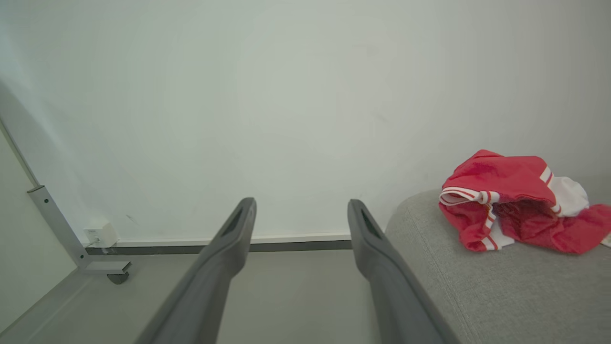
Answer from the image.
Which sits closer to the camera, the spot at (x=101, y=178) or the spot at (x=113, y=26), in this frame?
Answer:
the spot at (x=113, y=26)
Which sits closer to the camera, the spot at (x=377, y=208) or the spot at (x=463, y=186), in this frame?
Answer:
the spot at (x=463, y=186)
Which sits closer to the camera, the spot at (x=355, y=139) or the spot at (x=519, y=242), in this frame?
Answer:
the spot at (x=519, y=242)
Compute the depth of the spot at (x=554, y=155) in camera coordinates. Give it in centimeters.
Answer:
58.4 cm
Could you tell me how far apart the spot at (x=101, y=178) and the spot at (x=519, y=242) really are? Give it in centimeters.
Answer:
109.0 cm
